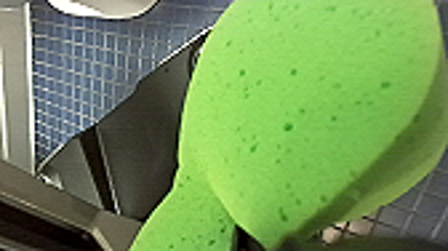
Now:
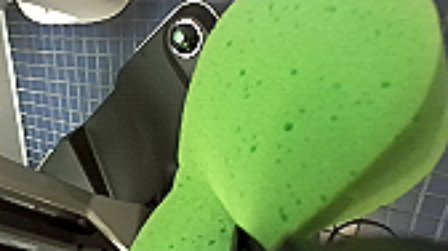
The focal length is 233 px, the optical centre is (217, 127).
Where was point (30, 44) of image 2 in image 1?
[51, 31]
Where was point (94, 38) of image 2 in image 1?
[115, 35]
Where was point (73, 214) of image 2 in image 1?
[78, 230]
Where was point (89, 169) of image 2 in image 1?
[95, 168]
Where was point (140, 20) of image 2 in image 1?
[163, 23]
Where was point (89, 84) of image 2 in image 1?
[104, 78]
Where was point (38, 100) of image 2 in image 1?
[52, 86]
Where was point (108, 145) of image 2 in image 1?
[117, 149]
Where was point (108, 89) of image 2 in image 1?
[122, 87]
